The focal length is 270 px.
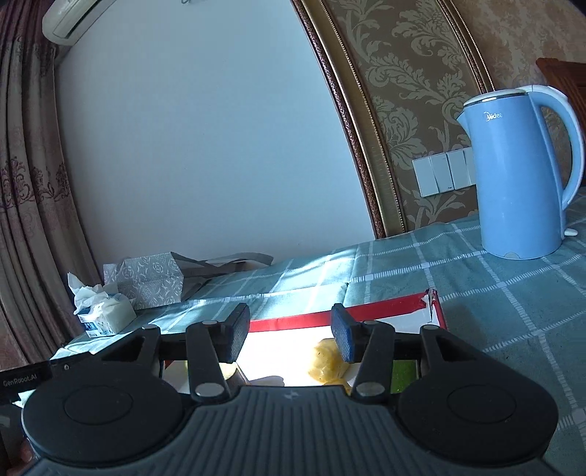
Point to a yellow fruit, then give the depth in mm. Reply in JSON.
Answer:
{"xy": [323, 360], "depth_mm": 226}

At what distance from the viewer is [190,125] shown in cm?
76.5

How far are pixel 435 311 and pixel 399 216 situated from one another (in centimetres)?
40.5

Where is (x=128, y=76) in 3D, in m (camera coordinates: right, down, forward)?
(-0.625, -0.646, 0.773)

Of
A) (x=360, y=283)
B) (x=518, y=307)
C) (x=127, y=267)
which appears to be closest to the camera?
(x=518, y=307)

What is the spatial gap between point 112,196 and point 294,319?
1.02 meters

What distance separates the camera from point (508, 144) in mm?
256

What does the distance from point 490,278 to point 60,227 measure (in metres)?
1.44

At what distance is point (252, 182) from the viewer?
2.478ft

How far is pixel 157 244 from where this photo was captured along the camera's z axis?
937 millimetres

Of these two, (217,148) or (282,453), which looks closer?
(282,453)

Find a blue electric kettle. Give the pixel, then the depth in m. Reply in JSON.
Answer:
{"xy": [520, 172], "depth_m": 0.255}

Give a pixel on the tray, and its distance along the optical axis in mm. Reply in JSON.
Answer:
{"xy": [384, 309], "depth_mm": 266}

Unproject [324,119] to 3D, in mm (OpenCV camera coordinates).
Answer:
(87, -313, 637)

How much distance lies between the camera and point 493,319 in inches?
8.34

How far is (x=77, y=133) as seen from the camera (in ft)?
3.03

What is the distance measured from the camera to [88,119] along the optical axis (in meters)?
0.89

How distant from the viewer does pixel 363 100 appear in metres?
0.54

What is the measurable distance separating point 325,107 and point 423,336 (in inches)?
26.15

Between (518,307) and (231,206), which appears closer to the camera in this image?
(518,307)
